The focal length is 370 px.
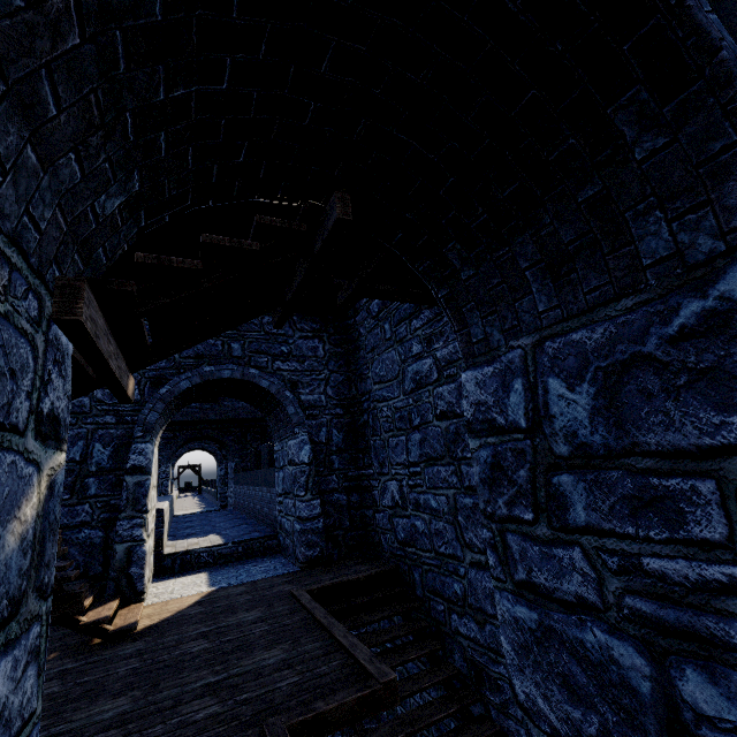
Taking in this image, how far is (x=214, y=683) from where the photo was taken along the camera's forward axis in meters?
3.78

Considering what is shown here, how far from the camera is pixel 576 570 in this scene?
2320 mm

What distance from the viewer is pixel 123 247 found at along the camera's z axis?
7.48 feet

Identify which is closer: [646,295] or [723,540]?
[723,540]

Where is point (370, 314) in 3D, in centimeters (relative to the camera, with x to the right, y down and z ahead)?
(4, -125, 862)

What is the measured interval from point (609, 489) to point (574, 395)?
22.9 inches

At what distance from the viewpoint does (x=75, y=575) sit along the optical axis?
4.49m

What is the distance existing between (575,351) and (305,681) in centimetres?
398

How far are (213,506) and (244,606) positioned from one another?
2593 cm

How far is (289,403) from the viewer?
8492 millimetres

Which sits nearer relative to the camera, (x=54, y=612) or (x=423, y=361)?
(x=54, y=612)

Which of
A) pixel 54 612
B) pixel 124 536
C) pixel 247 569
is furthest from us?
pixel 247 569

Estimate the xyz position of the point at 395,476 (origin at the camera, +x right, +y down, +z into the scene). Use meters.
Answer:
(0.55, 2.18, 7.45)

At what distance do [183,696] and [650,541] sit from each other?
4.34m

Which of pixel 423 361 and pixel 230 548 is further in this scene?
pixel 230 548

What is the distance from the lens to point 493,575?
2959 millimetres

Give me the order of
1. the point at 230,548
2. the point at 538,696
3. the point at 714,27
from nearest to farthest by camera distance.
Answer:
the point at 714,27
the point at 538,696
the point at 230,548

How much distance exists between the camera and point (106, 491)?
6.70m

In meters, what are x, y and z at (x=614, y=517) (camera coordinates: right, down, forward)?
(1.42, 0.86, 2.12)

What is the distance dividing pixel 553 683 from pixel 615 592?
2.95 ft

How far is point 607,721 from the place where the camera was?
2.13 meters

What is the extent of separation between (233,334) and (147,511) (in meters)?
3.92

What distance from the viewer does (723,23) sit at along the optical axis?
203 centimetres
